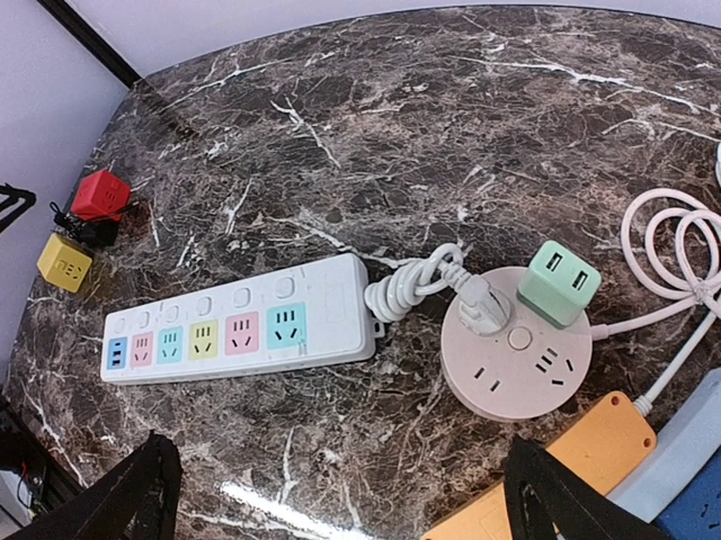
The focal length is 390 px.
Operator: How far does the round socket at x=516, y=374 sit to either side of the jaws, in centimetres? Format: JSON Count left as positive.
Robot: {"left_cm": -10.0}
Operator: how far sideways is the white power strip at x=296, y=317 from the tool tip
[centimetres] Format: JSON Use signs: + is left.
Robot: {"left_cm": 4.1}
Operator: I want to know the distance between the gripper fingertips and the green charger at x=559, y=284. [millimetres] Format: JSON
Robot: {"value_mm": 151}
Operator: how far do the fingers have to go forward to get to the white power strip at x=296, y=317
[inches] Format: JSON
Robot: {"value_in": 7.2}
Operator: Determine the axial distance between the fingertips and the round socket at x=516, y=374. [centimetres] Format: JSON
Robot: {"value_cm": 10.4}
